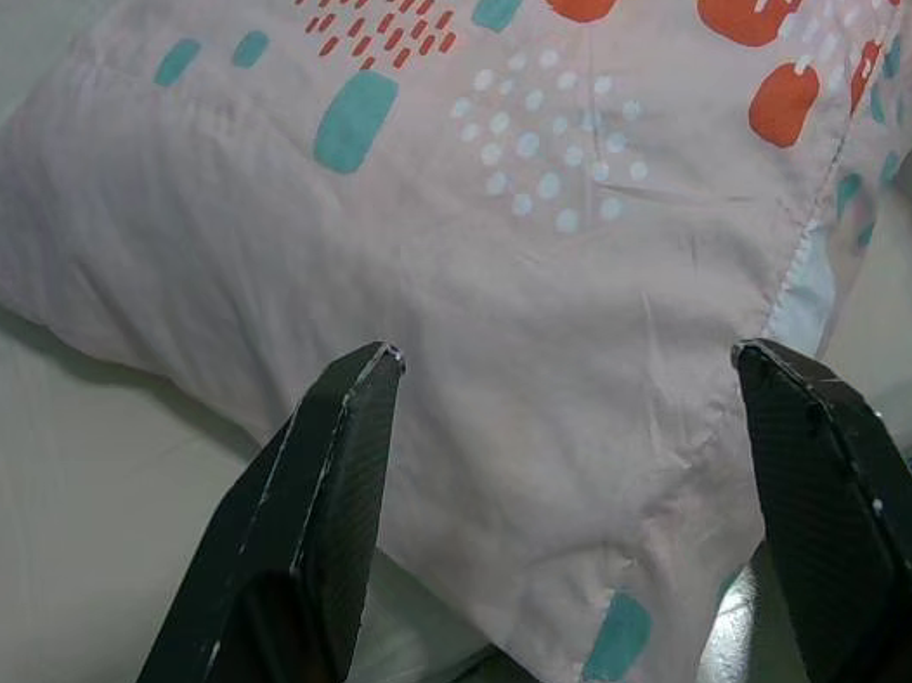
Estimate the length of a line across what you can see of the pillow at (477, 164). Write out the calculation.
Actual span ≈ 30.9 cm
Edges: (113, 9), (831, 315)
Span in the image = sqrt((831 - 113)^2 + (315 - 9)^2) = 780 px
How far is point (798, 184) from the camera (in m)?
0.23
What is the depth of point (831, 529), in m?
0.08
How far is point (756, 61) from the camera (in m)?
0.23
